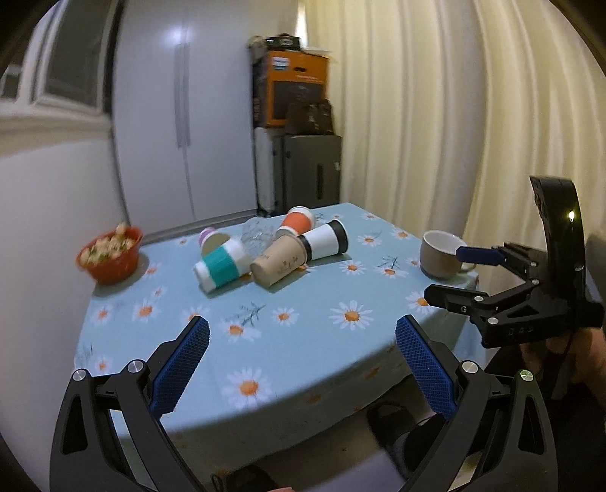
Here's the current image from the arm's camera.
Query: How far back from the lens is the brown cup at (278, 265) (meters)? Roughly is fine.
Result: Roughly 0.39 m from the viewpoint.
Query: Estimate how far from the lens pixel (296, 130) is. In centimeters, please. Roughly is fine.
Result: Approximately 126 cm.
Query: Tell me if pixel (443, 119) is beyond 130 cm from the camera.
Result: no
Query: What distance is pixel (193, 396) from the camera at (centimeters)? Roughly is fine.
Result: Roughly 22 cm.
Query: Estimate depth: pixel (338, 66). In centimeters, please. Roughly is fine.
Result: Looks like 115 cm.
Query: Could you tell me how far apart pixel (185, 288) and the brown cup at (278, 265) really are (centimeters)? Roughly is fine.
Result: roughly 19 cm
